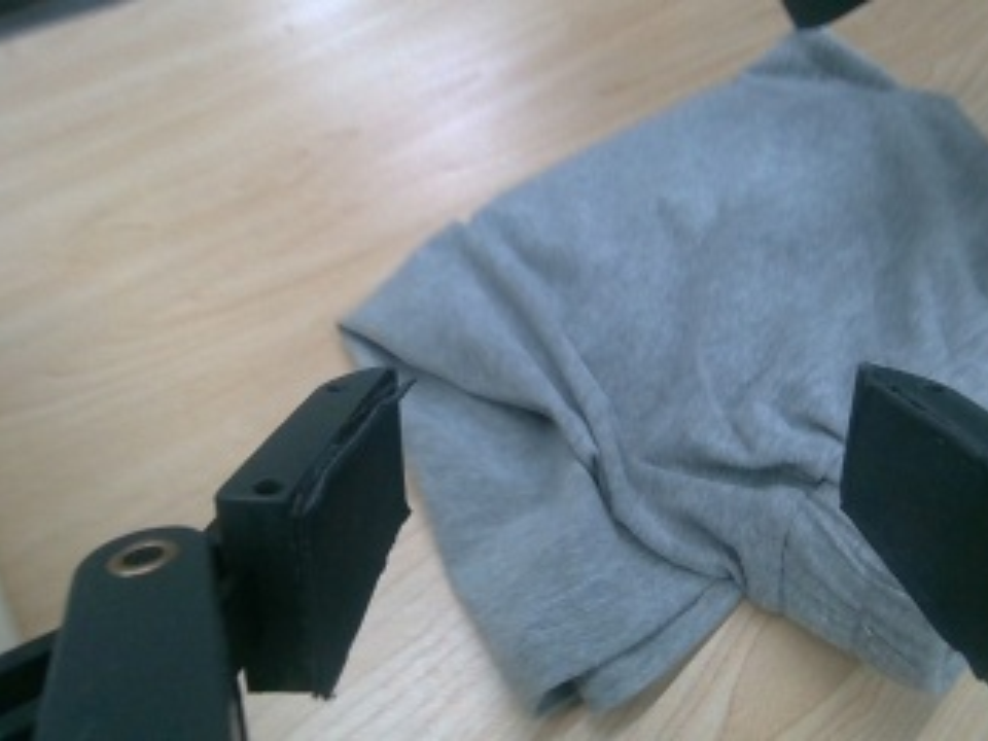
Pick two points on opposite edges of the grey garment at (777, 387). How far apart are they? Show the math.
Real size: about 20.7 cm
Endpoints: (635, 128), (945, 691)
Size in the image = sqrt((945 - 635)^2 + (691 - 128)^2) = 643 px
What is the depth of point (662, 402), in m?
0.202
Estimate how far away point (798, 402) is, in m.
0.181
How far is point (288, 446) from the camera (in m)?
0.074
